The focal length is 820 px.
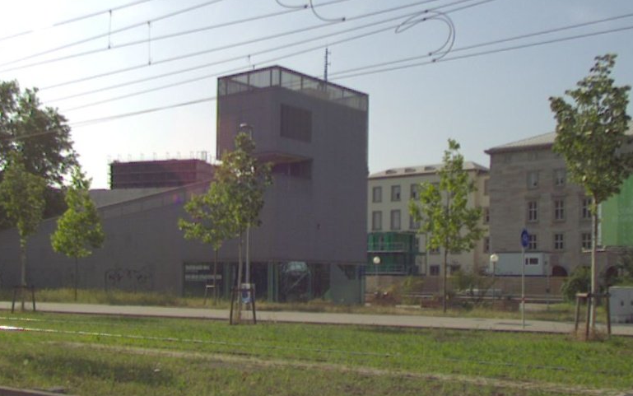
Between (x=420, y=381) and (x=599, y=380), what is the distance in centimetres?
224

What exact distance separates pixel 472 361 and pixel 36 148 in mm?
72163

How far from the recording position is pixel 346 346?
16182 mm

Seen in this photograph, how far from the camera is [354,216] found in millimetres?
52917

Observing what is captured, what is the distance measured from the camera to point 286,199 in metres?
47.5

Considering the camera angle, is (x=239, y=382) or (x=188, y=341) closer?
(x=239, y=382)

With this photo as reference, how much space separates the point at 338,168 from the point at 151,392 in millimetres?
43017

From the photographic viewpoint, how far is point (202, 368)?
11175mm

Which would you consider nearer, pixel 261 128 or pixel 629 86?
pixel 629 86

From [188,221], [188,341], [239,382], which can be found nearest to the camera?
[239,382]

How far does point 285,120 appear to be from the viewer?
47.8 m

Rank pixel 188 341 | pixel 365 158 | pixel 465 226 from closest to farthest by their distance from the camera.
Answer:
pixel 188 341 < pixel 465 226 < pixel 365 158

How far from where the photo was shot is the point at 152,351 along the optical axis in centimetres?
1401

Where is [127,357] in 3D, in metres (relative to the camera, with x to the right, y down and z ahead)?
(-3.04, 2.49, 12.86)

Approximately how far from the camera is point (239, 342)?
16692mm

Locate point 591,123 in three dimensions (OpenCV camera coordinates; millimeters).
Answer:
(5738, -1488, 18085)

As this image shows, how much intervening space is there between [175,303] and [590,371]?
33.1m

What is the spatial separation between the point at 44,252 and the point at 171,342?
46.6m

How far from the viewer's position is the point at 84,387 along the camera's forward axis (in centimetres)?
937

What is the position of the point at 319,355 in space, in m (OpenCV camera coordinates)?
(0.04, 2.55, 13.62)

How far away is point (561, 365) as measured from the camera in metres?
12.8

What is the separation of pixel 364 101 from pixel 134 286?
62.7 ft
